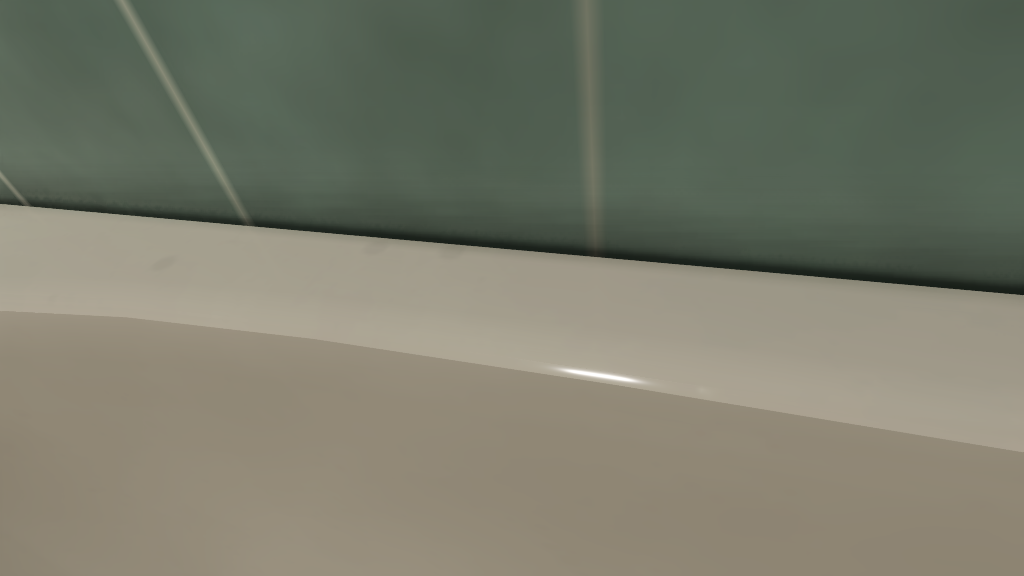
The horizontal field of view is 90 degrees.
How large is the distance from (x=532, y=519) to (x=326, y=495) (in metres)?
0.13

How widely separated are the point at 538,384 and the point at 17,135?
0.35m

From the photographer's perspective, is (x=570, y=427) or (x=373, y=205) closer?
(x=570, y=427)

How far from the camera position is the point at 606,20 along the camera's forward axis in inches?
6.43

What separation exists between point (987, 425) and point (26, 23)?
0.41 metres

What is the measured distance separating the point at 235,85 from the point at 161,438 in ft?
0.71

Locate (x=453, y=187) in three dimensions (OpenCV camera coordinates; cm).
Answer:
(-2.6, -4.5, 22.7)

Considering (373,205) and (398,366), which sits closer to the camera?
(398,366)

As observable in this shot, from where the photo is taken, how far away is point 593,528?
0.23m

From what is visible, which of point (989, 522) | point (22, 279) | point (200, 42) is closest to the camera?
point (989, 522)

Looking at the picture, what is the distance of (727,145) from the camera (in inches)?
6.98

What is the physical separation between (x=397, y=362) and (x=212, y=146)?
15.6 centimetres

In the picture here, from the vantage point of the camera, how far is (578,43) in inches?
6.71

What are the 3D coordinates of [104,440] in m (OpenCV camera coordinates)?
(-0.257, 0.096, 0.322)

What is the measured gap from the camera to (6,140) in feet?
1.02

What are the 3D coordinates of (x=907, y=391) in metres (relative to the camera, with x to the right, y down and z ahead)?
(0.118, 0.031, 0.153)

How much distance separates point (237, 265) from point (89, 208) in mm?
165

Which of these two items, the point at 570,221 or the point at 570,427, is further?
the point at 570,221

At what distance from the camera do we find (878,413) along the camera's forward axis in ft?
0.50

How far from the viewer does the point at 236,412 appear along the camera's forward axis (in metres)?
0.27

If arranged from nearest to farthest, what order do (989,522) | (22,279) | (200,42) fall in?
(989,522), (200,42), (22,279)

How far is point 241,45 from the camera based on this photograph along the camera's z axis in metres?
0.21

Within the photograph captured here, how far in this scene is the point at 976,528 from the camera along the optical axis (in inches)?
6.27
